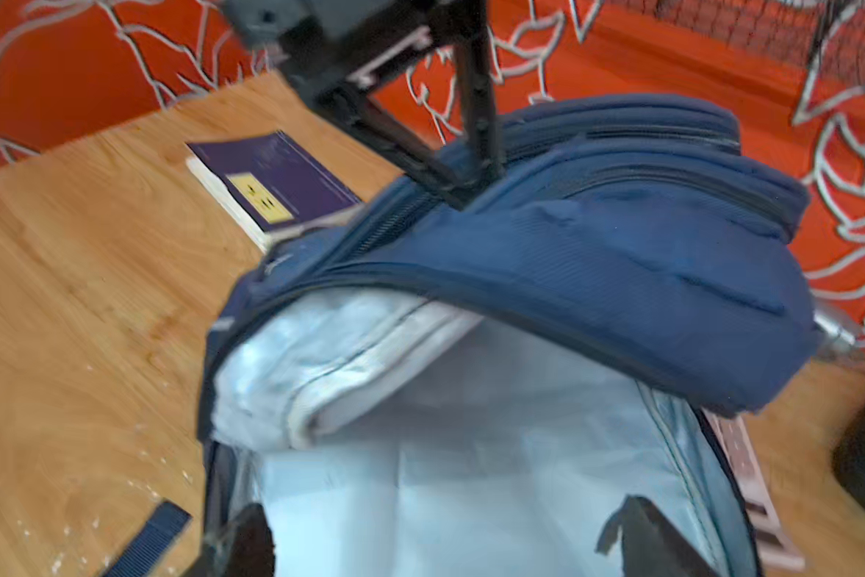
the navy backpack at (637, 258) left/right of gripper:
right
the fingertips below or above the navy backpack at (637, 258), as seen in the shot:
below
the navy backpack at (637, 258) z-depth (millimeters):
156
